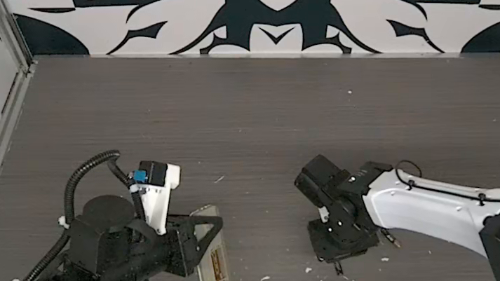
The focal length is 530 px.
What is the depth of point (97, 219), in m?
0.574
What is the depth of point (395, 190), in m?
0.637
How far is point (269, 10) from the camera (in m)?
1.175
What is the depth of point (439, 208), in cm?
57.8
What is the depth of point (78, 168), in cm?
53.9
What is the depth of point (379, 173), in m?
0.689
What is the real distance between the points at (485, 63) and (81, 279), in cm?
102.2
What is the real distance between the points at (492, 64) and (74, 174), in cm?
103.2
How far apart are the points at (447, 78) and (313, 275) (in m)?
0.595
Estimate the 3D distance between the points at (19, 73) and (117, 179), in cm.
73.5
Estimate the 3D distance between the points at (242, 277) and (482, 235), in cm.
49.2
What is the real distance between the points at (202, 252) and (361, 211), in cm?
21.7
